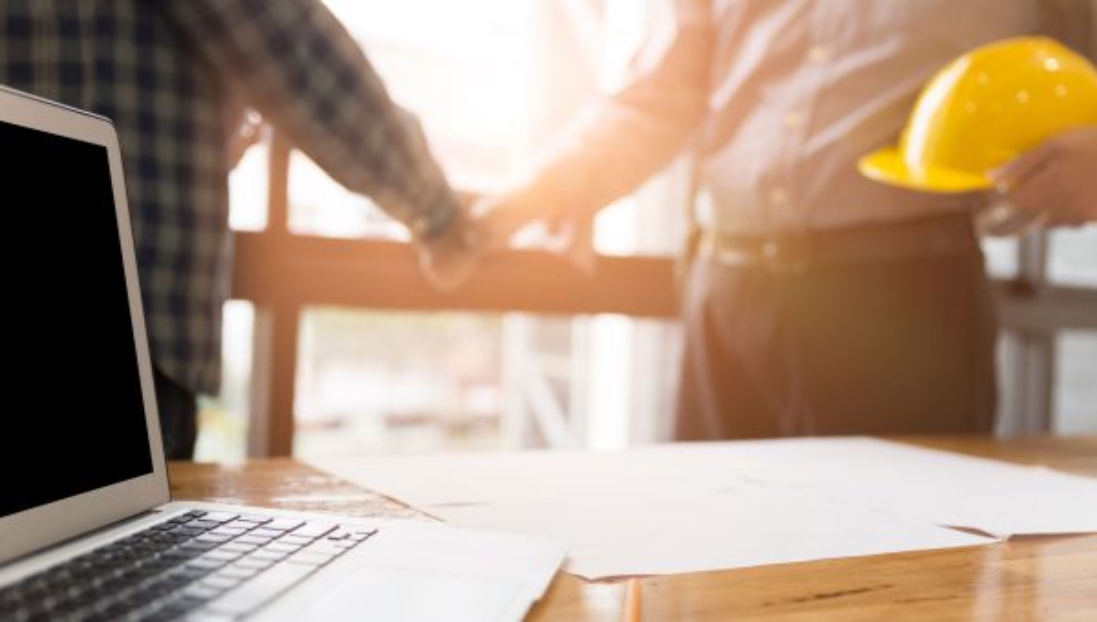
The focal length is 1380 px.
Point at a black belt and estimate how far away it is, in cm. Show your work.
Pixel: (843, 244)
Opposite edges: (697, 251), (975, 236)
Span in pixels = sqrt((975 - 697)^2 + (251 - 236)^2) = 278 px
True span: about 34.4 cm
Distance from the camera = focal length * true span / span in pixels = 1380 * 34.4 / 278 = 170.8 cm
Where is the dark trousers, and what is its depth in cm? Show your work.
Pixel: (838, 350)
Opposite edges: (684, 357), (991, 339)
Span in pixels = sqrt((991 - 684)^2 + (357 - 339)^2) = 308 px
True span: about 38.6 cm
Distance from the camera = focal length * true span / span in pixels = 1380 * 38.6 / 308 = 172.9 cm
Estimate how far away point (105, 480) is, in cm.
99.5
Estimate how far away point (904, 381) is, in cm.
171.1
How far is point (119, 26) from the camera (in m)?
1.279
